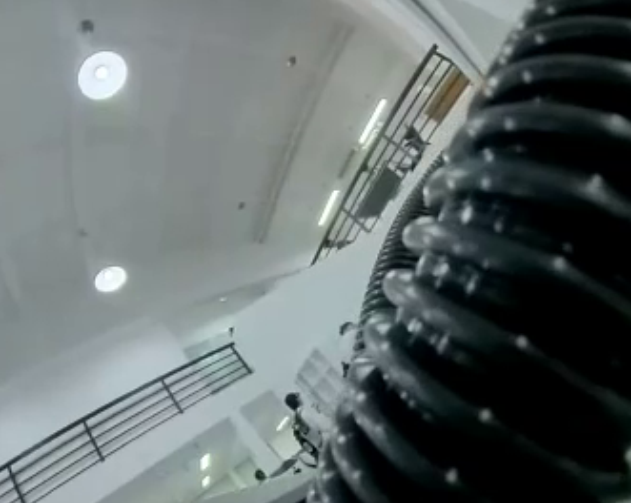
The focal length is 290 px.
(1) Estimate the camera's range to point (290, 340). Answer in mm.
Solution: The camera sees point (290, 340) at a depth of 4418 mm.
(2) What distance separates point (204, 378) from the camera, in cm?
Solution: Point (204, 378) has a depth from the camera of 535.0 cm.
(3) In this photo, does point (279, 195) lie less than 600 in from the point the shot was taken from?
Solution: yes
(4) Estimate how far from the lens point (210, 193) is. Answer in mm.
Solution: From the viewpoint of this photo, point (210, 193) is 6579 mm away.
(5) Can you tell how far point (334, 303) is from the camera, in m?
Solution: The distance between the lens and point (334, 303) is 3.621 m.
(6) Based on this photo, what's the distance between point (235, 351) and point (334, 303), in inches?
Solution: As the crow flies, point (235, 351) to point (334, 303) is 137.5 in.
